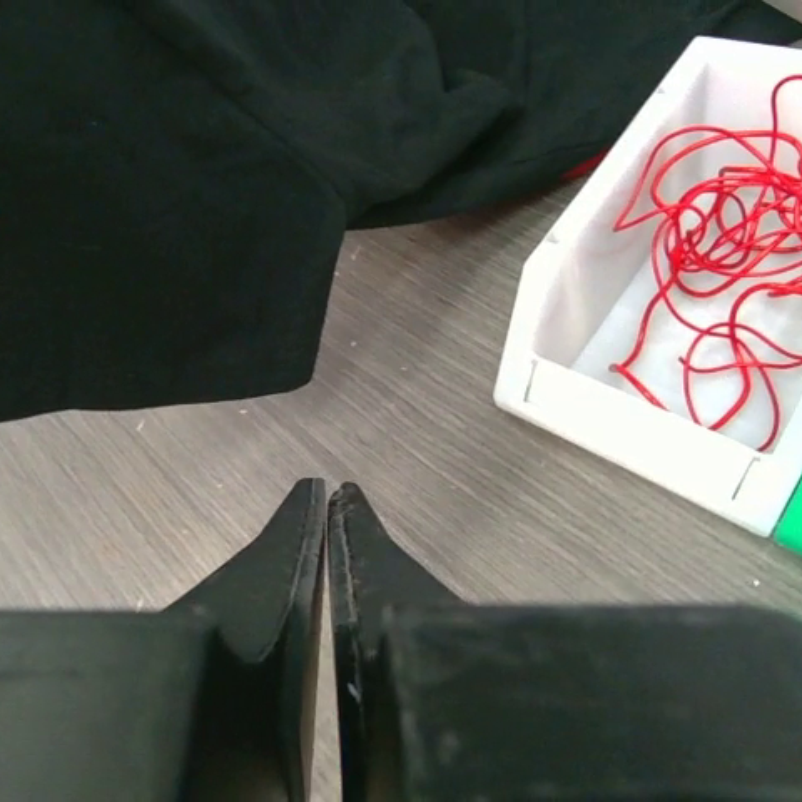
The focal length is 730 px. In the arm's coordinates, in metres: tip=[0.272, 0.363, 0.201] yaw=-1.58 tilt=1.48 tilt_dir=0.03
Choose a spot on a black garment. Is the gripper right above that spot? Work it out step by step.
Black garment: at (117, 159)
Going straight down, the gripper lands at: (486, 694)
Gap right in the picture: about -0.068 m
Gap up in the picture: about 0.128 m
Picture right, in the arm's axes = (cos(yaw), sin(yaw)) = (cos(-1.58), sin(-1.58)) = (-0.009, -1.000)
Picture up, in the arm's axes = (-sin(yaw), cos(yaw)) = (1.000, -0.009)
Move = gap right * picture right + gap up * picture up = -0.068 * (-0.009, -1.000) + 0.128 * (1.000, -0.009) = (0.129, 0.067) m
Goal = tip + move = (0.272, 0.363) + (0.129, 0.067) = (0.401, 0.430) m
Distance to move = sqrt(0.129^2 + 0.067^2) = 0.145 m
Lined up (within 0.02 m)? 0.145 >= 0.02, so no
